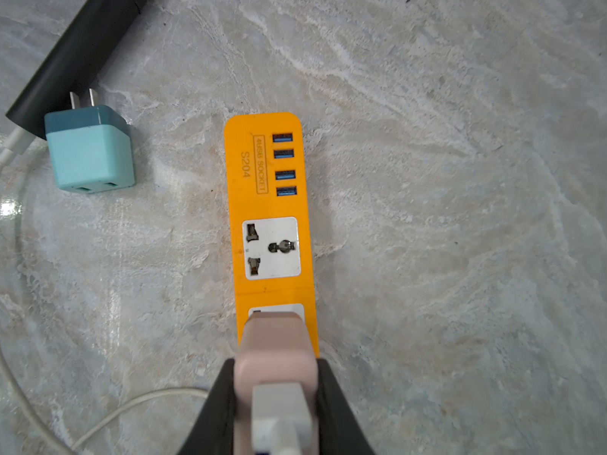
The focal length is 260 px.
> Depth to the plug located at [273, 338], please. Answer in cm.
around 8.5 cm
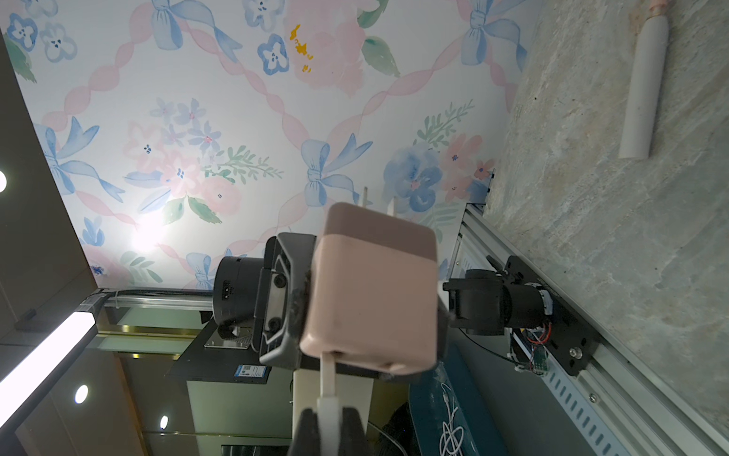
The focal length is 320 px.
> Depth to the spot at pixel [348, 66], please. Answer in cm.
around 62.9 cm
